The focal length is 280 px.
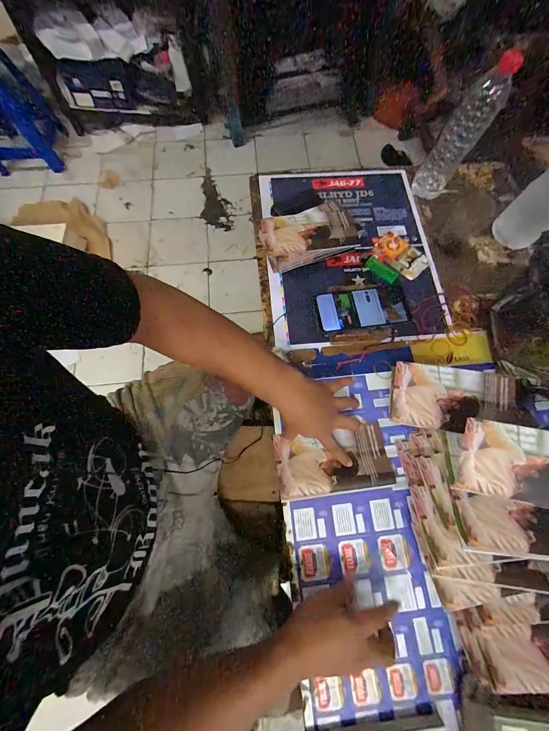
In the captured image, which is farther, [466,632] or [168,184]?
[168,184]

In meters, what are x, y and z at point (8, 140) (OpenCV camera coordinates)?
(-1.551, -1.316, 1.653)

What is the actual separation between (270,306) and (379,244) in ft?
0.84

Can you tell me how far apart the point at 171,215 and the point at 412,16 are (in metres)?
1.34

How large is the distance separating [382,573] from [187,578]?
0.901ft

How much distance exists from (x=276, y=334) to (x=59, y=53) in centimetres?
225.6

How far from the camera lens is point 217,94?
5.274 feet

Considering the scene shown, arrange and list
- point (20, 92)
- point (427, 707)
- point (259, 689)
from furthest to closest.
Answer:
1. point (20, 92)
2. point (427, 707)
3. point (259, 689)

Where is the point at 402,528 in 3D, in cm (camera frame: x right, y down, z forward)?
(19.2, 24.3, 42.2)

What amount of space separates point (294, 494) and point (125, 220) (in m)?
1.78

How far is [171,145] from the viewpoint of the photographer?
1718mm

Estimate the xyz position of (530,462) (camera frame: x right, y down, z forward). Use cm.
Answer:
(34.0, 13.0, 37.7)

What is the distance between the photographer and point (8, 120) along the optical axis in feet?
5.25

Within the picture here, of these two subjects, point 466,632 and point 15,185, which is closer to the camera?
point 466,632

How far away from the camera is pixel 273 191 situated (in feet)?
2.11

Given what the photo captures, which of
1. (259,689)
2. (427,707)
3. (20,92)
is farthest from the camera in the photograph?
(20,92)

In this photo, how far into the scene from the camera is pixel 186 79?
1.56 m

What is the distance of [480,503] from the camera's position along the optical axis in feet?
1.26

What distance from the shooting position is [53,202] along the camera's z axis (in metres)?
1.65

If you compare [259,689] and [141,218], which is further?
[141,218]

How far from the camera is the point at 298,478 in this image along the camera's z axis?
1.418 ft

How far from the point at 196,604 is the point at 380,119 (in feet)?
7.29

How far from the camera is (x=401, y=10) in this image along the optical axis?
3.658 ft
